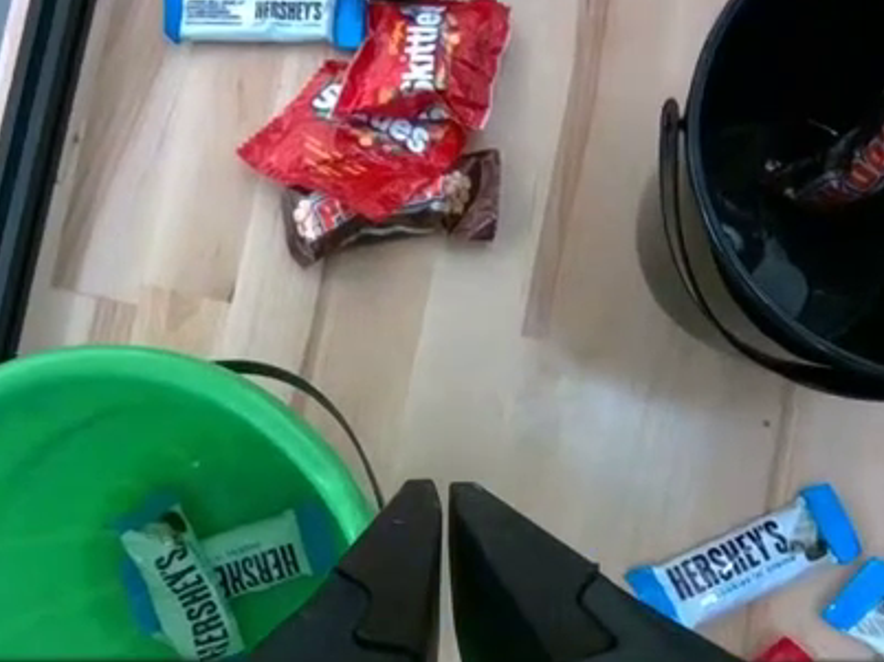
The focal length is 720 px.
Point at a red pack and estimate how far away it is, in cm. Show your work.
Location: (425, 64)
Opposite edges: (359, 52), (498, 64)
Size in pixels = sqrt((498 - 359)**2 + (64 - 52)**2) = 140 px
Actual size ~ 6.1 cm
Distance from the camera = focal length * actual size / size in pixels = 720 * 6.1 / 140 = 31.4 cm
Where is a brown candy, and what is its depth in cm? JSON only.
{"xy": [454, 207], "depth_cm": 30.5}
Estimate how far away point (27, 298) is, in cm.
33.4
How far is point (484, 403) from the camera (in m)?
0.319
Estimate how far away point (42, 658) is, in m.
0.270
